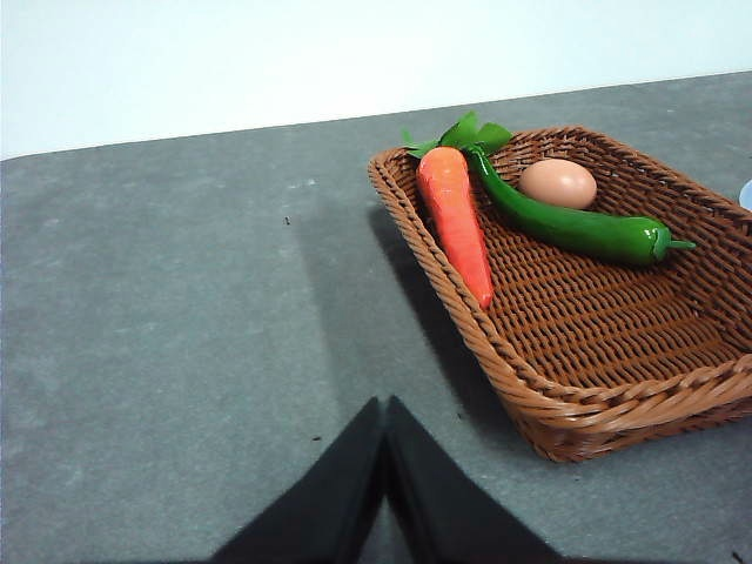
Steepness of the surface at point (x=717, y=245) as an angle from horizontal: 62 deg
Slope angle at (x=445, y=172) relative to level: 24 deg
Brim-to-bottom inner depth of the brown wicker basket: 55 mm
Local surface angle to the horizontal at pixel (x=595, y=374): 1 deg
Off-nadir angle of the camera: 56 deg
